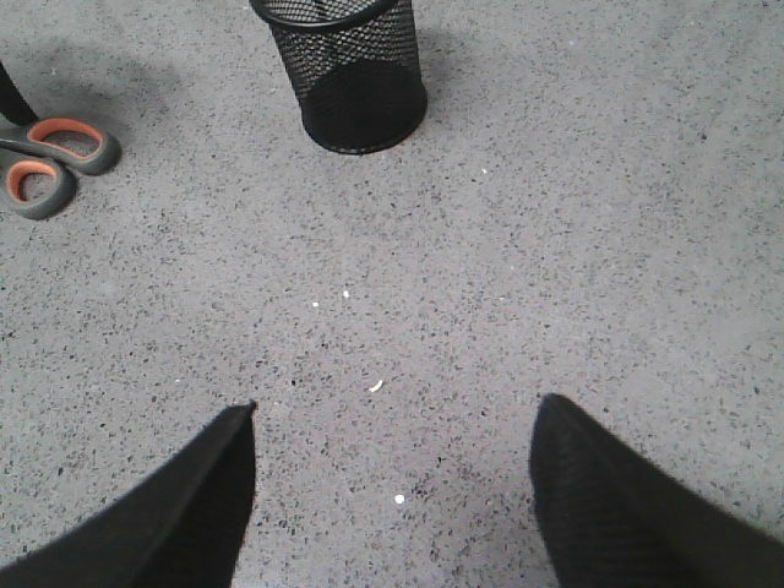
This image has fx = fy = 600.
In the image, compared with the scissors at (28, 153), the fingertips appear lower.
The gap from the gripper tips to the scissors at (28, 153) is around 15.7 inches.
